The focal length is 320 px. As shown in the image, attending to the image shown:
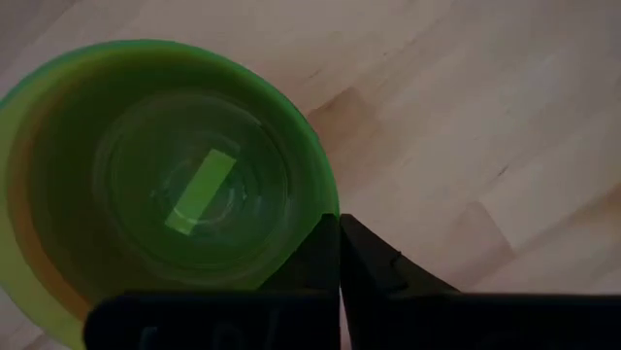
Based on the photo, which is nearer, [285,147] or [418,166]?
[285,147]

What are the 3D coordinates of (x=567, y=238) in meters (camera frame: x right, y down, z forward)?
(0.158, 0.038, 0.193)

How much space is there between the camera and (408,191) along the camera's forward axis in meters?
0.181

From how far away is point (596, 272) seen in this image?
0.199 m

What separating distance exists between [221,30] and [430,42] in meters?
0.107

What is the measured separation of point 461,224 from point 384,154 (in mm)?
65

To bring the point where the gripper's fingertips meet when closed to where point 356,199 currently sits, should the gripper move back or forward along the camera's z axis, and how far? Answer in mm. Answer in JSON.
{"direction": "forward", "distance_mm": 72}

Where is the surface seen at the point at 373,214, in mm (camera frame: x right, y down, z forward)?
(35, 21, 184)

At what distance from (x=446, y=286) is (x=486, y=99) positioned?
0.144m

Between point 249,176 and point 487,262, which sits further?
point 487,262

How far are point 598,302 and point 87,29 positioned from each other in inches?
8.16

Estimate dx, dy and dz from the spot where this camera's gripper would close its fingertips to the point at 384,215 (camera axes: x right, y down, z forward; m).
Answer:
(0.032, 0.003, 0.075)

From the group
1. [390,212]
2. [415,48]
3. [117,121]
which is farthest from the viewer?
[390,212]

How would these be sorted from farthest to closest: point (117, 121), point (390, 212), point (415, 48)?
point (390, 212), point (415, 48), point (117, 121)

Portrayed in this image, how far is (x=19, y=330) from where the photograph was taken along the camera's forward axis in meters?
0.194

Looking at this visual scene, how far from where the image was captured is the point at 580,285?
20.1cm

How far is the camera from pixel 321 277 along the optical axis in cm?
6.3

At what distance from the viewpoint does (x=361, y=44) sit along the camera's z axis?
16.1cm

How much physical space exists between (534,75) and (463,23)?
0.161 ft

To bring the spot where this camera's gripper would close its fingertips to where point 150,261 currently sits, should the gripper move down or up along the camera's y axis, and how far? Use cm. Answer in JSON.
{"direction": "down", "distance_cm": 2.0}

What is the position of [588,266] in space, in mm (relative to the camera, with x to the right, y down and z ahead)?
(176, 56, 198)

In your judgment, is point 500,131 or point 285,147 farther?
point 500,131

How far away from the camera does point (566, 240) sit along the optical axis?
0.633 feet

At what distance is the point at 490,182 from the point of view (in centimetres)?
18.2

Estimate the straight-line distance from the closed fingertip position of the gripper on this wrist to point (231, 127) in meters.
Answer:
0.075

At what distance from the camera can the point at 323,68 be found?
164 mm

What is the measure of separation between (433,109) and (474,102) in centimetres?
2.3
